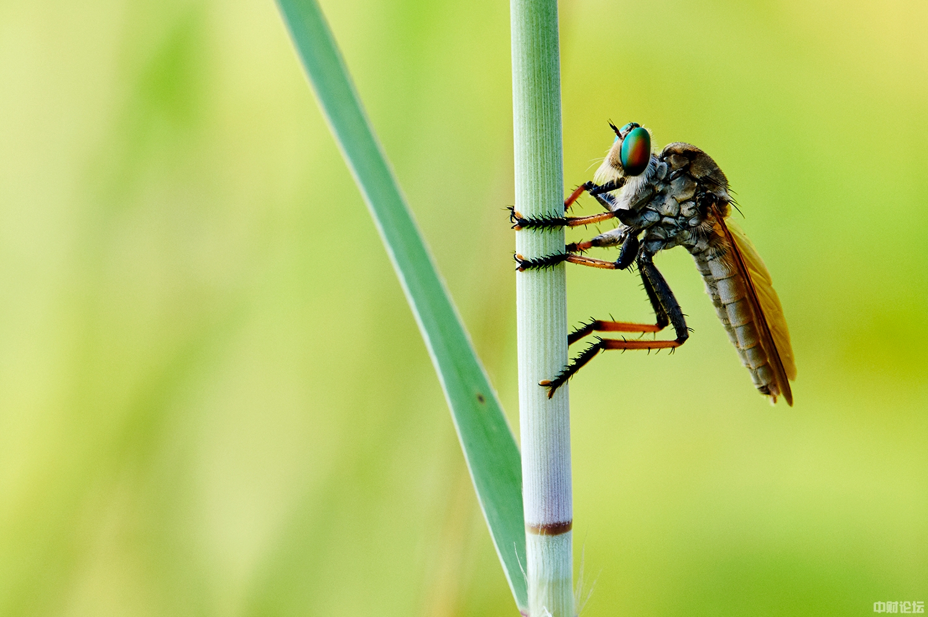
Depth of the spot at <145, 8> from the viewer? Round it.
=> It's about 7 cm away.
Give me the range from the camera to the spot at <14, 358>. Round it.
=> Somewhere near 6 cm.
Distance of the robber fly from the lens? Round it.
=> 6 cm.
How far away from the viewer does the spot at <620, 437> sit? Round it.
=> Estimated at 7 cm.
Tell me how far it is between the spot at <52, 308> and the robber fly near <670, 222>. Round it.
=> 5 cm or so.
What depth does the camera see the spot at <52, 308> at? Round it.
=> Somewhere near 6 cm.
